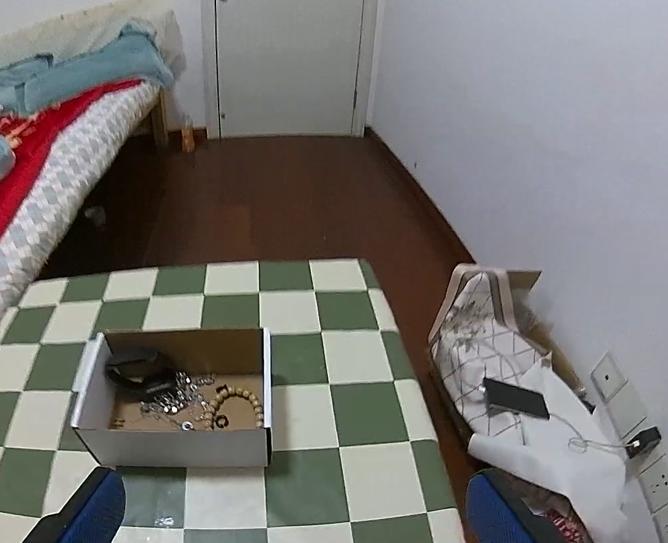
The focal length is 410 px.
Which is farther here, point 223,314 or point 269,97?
point 269,97

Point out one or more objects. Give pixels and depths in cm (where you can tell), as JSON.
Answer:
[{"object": "wooden bead bracelet", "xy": [246, 402]}, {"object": "black band", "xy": [139, 371]}, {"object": "phone", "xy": [515, 398], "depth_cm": 73.6}]

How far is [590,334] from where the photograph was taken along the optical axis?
0.793 metres

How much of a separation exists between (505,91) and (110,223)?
1476mm

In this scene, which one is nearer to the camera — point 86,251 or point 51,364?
point 51,364

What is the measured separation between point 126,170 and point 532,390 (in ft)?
6.558

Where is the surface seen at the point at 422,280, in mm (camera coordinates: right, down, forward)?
(294, 24, 1354)

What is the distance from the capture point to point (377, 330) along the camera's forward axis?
0.510 m

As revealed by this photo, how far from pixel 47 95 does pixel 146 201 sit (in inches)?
29.50

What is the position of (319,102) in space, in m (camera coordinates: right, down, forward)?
(-0.062, -0.989, 2.266)

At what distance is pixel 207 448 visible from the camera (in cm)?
31.6

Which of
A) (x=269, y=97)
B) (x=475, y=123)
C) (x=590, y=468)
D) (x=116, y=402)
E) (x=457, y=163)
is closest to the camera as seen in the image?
(x=116, y=402)

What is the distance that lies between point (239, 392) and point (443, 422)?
2.168 ft

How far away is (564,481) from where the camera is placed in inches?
20.99

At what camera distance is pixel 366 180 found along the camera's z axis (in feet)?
6.354

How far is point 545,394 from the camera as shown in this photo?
764 mm

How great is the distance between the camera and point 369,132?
7.775 feet

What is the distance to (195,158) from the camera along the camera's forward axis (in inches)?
79.74
